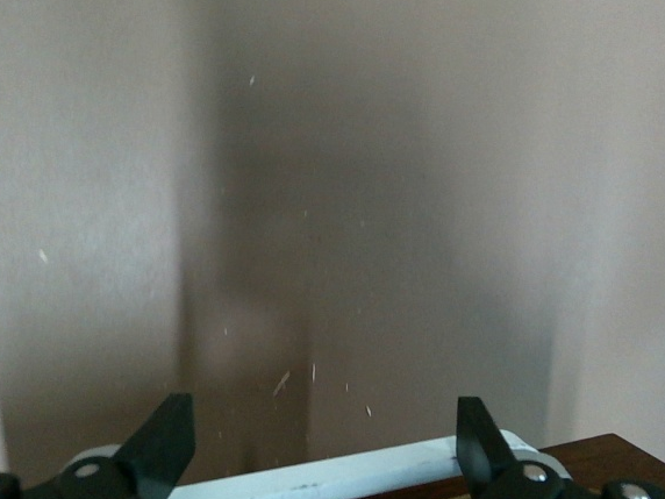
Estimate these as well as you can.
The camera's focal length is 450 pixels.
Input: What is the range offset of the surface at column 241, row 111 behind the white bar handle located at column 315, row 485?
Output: 11.9 cm.
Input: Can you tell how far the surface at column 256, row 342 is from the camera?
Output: About 27.6 cm.
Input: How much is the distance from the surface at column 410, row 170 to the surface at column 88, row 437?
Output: They're about 24.9 cm apart.
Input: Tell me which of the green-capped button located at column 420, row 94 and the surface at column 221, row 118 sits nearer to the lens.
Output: I'd need a view that shows the green-capped button, and this one doesn't.
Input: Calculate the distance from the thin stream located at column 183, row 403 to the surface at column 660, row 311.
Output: No thin stream in view, so I can't say.
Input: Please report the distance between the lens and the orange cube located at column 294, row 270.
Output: There isn't an orange cube in this view.
